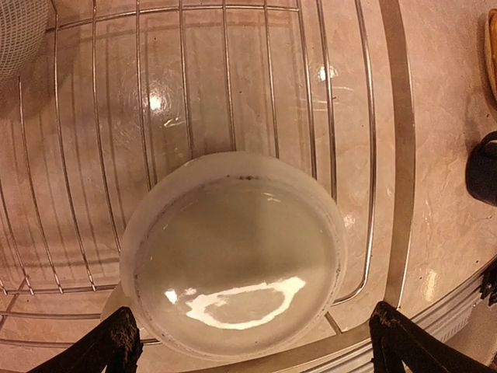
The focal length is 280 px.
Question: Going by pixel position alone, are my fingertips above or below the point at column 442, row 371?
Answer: above

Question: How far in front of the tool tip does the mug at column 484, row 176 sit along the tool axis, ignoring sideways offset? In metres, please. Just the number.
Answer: 0.175

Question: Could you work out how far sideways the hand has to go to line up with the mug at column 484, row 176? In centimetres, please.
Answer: right: 30.0

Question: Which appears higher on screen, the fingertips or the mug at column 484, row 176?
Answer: the mug at column 484, row 176

